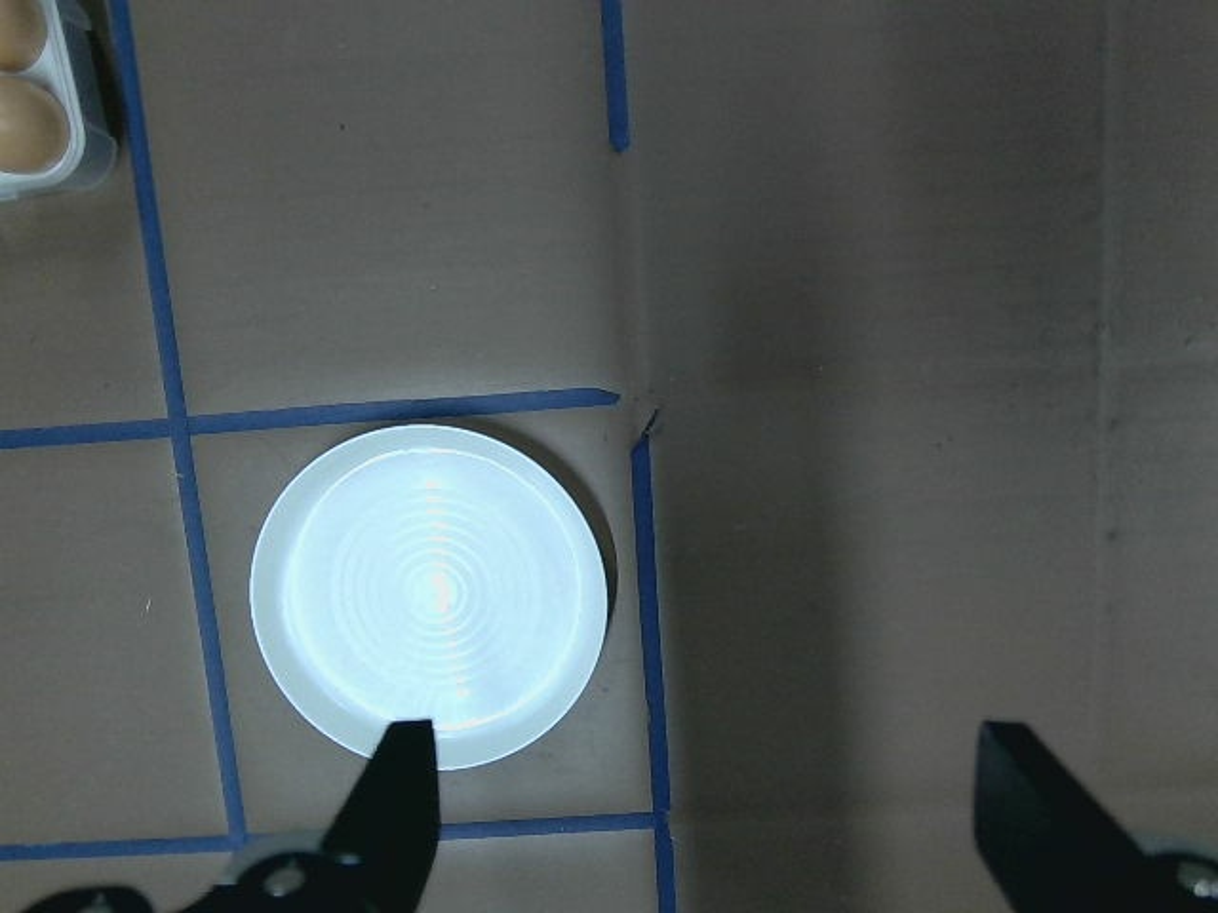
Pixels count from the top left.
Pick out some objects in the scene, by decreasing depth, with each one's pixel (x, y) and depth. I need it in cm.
- white plastic plate: [442, 575], 45.7 cm
- clear plastic egg tray: [63, 67], 40.0 cm
- brown egg: [35, 134], 39.1 cm

